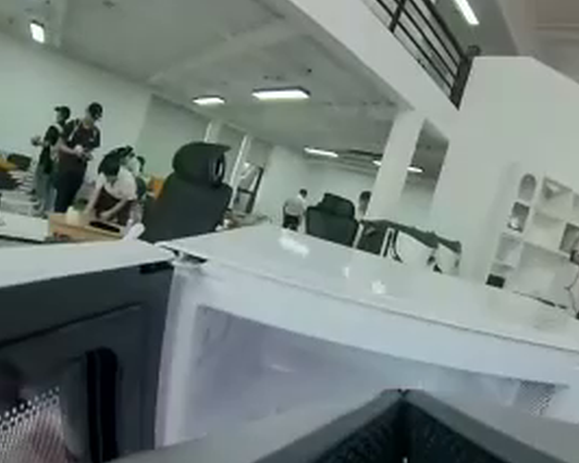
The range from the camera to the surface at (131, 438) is 18.0 cm.
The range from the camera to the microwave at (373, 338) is 18.9 cm.
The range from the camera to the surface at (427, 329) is 18.3 cm.
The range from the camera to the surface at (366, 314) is 18.8 cm.
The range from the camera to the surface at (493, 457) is 5.6 cm.
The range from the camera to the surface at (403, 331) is 18.6 cm.
